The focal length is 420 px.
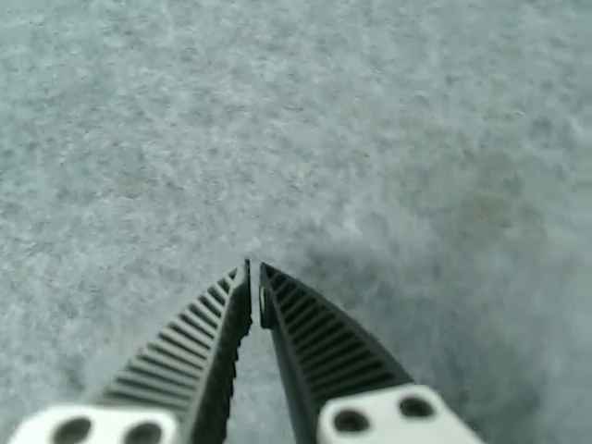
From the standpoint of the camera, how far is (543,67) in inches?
7.82

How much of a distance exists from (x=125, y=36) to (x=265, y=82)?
7.2 centimetres

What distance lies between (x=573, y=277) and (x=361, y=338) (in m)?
0.123

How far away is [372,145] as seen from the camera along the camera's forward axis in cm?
18.6

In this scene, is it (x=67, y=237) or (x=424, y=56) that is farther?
(x=424, y=56)

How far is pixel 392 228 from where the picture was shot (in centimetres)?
17.6

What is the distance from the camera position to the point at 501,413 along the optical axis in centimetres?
15.5

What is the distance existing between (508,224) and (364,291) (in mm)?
68

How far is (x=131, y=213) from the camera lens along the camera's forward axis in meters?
0.177

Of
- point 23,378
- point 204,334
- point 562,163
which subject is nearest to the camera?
point 204,334

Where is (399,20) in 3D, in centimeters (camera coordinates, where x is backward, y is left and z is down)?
(-20.5, -5.1, -9.9)

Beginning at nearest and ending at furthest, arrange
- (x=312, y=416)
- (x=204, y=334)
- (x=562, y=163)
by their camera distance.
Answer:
(x=312, y=416) → (x=204, y=334) → (x=562, y=163)

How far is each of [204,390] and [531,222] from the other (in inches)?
6.08

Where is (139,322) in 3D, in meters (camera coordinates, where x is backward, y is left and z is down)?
(-0.165, 0.061, 0.039)

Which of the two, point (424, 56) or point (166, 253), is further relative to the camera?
point (424, 56)

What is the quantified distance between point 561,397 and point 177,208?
0.168 meters

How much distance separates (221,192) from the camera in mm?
180

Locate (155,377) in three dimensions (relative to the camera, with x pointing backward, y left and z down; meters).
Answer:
(-0.085, 0.028, 0.031)

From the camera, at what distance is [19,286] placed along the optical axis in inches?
6.64

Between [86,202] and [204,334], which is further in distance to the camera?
[86,202]

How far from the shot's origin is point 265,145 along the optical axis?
0.186 metres

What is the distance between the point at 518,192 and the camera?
0.591ft

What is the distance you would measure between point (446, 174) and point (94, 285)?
154 millimetres
